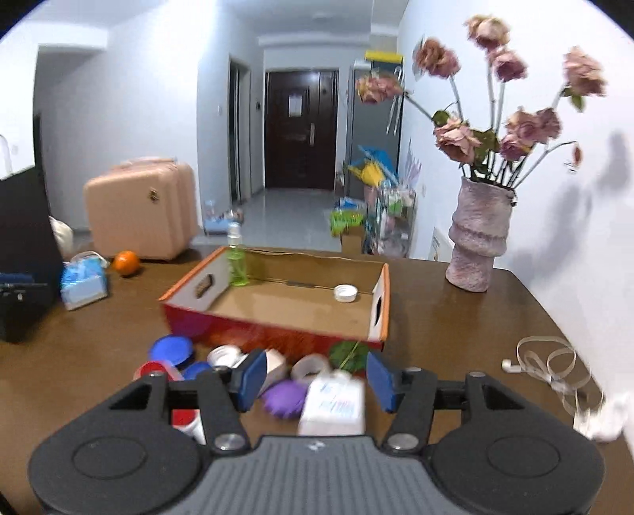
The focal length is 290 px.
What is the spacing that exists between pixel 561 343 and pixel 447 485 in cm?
60.1

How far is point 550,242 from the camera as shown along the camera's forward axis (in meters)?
0.530

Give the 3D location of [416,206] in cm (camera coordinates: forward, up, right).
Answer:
(200.6, 57.7, 70.7)

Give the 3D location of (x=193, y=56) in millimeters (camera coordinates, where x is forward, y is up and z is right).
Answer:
(1990, 2191, -1198)

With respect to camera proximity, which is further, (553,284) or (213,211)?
(213,211)

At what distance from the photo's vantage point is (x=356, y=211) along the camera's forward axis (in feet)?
9.263

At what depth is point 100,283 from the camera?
50.7 centimetres

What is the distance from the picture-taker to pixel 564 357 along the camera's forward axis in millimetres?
388

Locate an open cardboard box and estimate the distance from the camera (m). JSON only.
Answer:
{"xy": [277, 305], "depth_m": 0.524}

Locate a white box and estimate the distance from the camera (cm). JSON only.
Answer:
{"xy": [335, 404], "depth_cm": 29.2}

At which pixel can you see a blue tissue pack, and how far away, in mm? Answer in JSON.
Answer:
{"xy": [83, 283], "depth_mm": 476}

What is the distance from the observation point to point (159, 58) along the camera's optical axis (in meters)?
1.969

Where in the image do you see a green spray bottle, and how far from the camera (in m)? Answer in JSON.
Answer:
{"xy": [237, 264], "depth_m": 0.562}

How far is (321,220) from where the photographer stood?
3461mm

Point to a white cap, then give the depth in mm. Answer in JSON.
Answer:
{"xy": [346, 293], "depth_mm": 541}

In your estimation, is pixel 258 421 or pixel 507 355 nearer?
pixel 258 421

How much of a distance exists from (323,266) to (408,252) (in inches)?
68.98

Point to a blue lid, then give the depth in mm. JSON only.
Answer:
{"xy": [171, 350], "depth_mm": 389}

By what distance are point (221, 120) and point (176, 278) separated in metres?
3.071

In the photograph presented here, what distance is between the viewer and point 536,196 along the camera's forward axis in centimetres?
58.0

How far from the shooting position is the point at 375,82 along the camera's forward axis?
37.2cm

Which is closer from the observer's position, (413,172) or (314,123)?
(413,172)

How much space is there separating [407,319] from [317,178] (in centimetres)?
454.8
